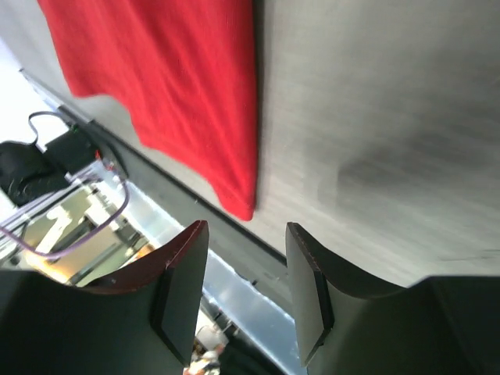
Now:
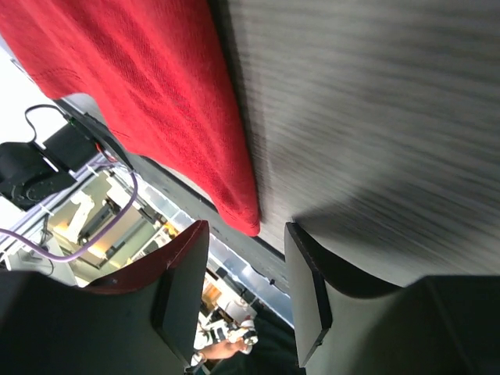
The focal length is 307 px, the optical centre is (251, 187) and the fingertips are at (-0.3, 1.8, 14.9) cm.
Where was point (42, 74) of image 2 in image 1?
[76, 75]
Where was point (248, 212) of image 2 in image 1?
[248, 191]
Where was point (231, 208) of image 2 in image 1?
[234, 188]
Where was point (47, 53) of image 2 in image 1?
[88, 55]
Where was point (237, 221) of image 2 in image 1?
[235, 203]
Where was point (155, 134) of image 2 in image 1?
[179, 124]
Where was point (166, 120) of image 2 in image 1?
[193, 110]
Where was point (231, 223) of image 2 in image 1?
[229, 208]
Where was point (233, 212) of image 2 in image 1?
[235, 193]
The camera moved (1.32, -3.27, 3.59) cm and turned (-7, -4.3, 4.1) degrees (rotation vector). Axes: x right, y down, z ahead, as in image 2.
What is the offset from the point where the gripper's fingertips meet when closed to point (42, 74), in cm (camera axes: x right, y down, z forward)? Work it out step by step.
Same point in image 1: (76, 75)
Lens distortion: small
With the camera's turn undone = (76, 75) rotated by (7, 4.3, -4.1) degrees = (89, 48)
Shift in x = 89 - 42 = 47 px
Pixels from centre = 89 - 251 = -162 px
Depth = (focal length * move right - pixels from centre * move ahead) / shift = (307 * 1.32 - (-162) * 3.59) / 47 = (405.24 - (-581.58)) / 47 = 986.82 / 47 = 21.0 cm
Right of the camera ≈ -14.5 cm
Down from the camera ≈ -7.8 cm
From the fingertips = (right, down, depth) - fingertips = (-14.5, -7.8, 21.0) - (-0.3, 1.8, 14.9) = (-14.2, -9.6, 6.1) cm
Between the fingers? no
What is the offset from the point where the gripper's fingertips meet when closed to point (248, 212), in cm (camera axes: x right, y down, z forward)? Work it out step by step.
Same point in image 1: (248, 191)
Lens distortion: small
With the camera's turn undone = (248, 191) rotated by (7, 4.3, -4.1) degrees = (270, 153)
Shift in y = 153 - 212 = -59 px
Pixels from centre = 153 - 187 = -34 px
Depth = (focal length * move down - pixels from centre * move ahead) / shift = (307 * (-3.27) - (-34) * 3.59) / (-59) = (-1003.89 - (-122.06)) / (-59) = -881.83 / (-59) = 14.9 cm
Right of the camera = (x - centre x) * depth / focal length = (248 - 251) * 14.9 / 307 = -0.1 cm
Down from the camera = (y - centre y) * depth / focal length = (212 - 187) * 14.9 / 307 = 1.2 cm
From the fingertips = (right, down, depth) - fingertips = (-0.1, 1.2, 14.9) - (-0.3, 1.8, 14.9) = (0.2, -0.6, 0.0) cm
Between the fingers? yes
